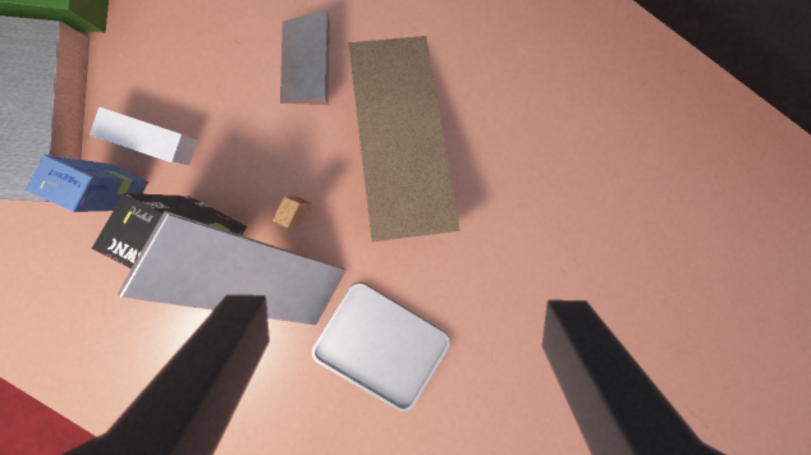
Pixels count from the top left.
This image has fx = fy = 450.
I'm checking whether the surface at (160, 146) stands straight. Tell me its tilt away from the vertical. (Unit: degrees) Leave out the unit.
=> 90
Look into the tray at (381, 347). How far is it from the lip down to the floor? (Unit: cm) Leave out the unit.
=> 0.8
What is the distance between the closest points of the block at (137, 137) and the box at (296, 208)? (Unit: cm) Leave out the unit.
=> 10.0
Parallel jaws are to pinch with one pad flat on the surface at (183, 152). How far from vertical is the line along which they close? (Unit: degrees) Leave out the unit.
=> 90
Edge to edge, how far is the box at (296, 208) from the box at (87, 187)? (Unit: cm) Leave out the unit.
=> 12.8
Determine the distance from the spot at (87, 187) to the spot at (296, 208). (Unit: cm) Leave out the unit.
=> 14.7
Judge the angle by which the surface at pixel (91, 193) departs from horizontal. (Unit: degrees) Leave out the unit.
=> 89
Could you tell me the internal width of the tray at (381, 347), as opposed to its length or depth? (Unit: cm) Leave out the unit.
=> 7.7
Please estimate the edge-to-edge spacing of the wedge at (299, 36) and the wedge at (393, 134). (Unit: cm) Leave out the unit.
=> 1.7
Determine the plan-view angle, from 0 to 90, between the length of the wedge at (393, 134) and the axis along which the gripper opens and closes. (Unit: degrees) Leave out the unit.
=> 82
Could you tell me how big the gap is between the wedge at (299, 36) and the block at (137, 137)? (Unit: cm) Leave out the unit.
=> 8.1
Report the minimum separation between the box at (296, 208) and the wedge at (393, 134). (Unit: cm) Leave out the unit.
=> 5.2
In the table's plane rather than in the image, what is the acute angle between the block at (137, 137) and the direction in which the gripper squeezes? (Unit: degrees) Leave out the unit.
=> 17
